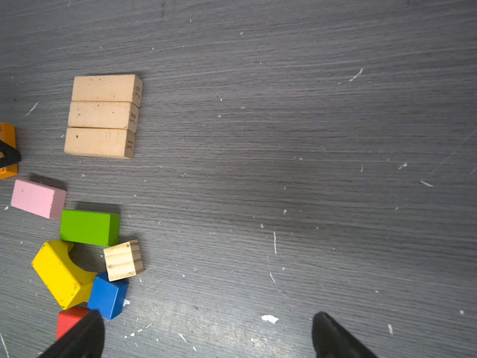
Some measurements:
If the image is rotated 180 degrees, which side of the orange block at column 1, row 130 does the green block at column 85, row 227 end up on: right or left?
left
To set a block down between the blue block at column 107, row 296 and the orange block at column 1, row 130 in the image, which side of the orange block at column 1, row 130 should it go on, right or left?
right
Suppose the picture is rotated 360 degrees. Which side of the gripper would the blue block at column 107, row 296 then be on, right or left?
left
